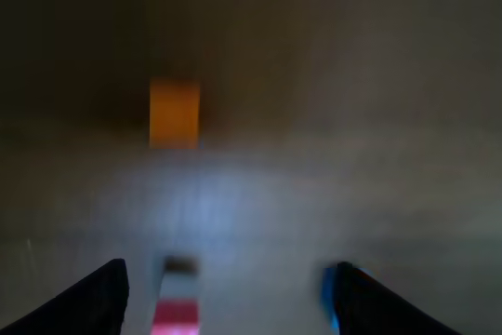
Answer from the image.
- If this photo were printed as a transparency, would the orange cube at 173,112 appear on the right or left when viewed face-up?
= left
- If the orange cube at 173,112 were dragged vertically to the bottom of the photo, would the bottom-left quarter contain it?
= yes
